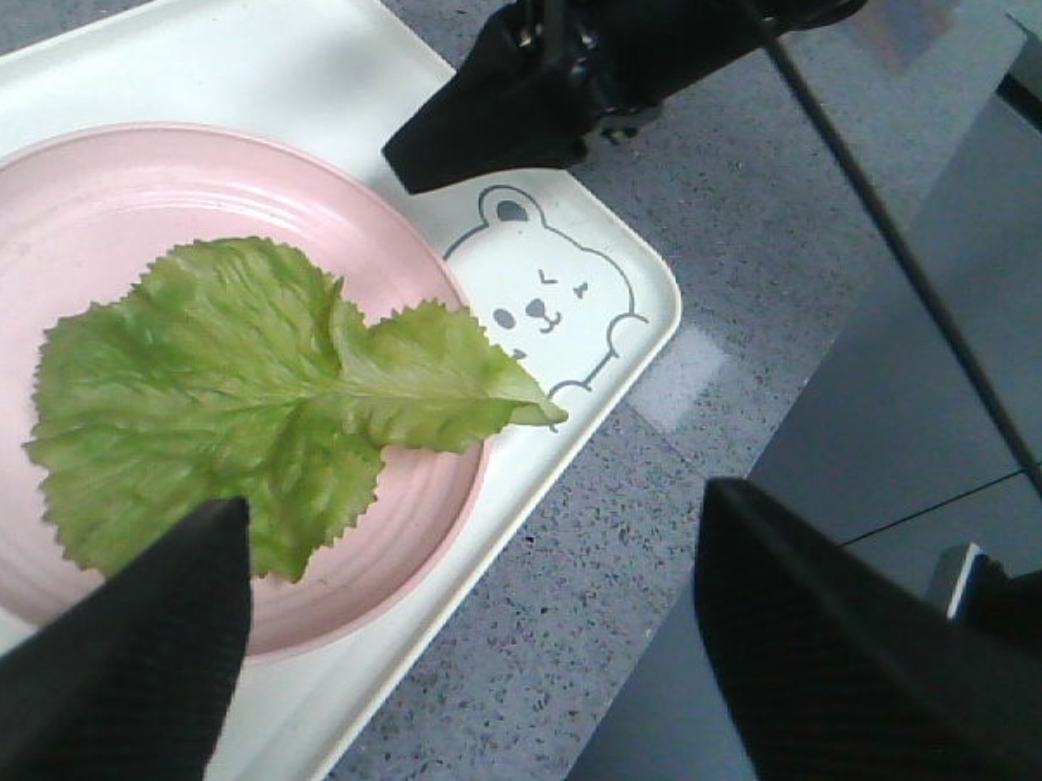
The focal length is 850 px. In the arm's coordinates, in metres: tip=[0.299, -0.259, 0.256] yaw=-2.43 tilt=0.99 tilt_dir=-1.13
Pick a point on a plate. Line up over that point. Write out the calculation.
Plate: at (52, 232)
Going straight down, the gripper lands at: (239, 714)
Error right in the image ≈ -0.088 m
Error up in the image ≈ 0.158 m
Image right, in the arm's axes = (cos(yaw), sin(yaw)) = (cos(-2.43), sin(-2.43)) = (-0.757, -0.653)
Image up, in the arm's axes = (-sin(yaw), cos(yaw)) = (0.653, -0.757)
Move = error right * image right + error up * image up = -0.088 * (-0.757, -0.653) + 0.158 * (0.653, -0.757) = (0.170, -0.062) m
New position = tip + move = (0.299, -0.259) + (0.170, -0.062) = (0.469, -0.321) m
Distance to move = sqrt(0.170^2 + (-0.062)^2) = 0.181 m
Lined up before the move (within 0.02 m)? 0.181 >= 0.02, so no
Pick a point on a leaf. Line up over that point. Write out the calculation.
Leaf: at (234, 375)
Going straight down, the gripper lands at: (239, 714)
Error right in the image ≈ -0.020 m
Error up in the image ≈ 0.101 m
Image right, in the arm's axes = (cos(yaw), sin(yaw)) = (cos(-2.43), sin(-2.43)) = (-0.757, -0.653)
Image up, in the arm's axes = (-sin(yaw), cos(yaw)) = (0.653, -0.757)
Move = error right * image right + error up * image up = -0.020 * (-0.757, -0.653) + 0.101 * (0.653, -0.757) = (0.081, -0.063) m
New position = tip + move = (0.299, -0.259) + (0.081, -0.063) = (0.380, -0.322) m
Distance to move = sqrt(0.081^2 + (-0.063)^2) = 0.103 m
Lined up before the move (within 0.02 m)? 0.103 >= 0.02, so no
